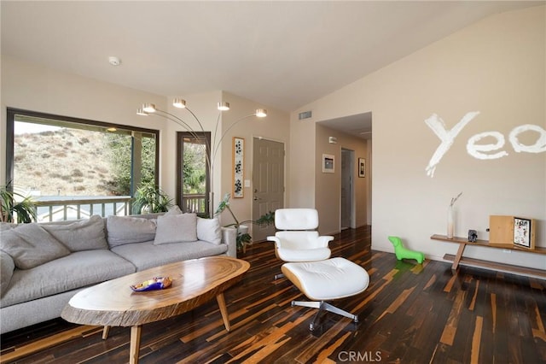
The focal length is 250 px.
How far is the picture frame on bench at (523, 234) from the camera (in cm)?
310.5
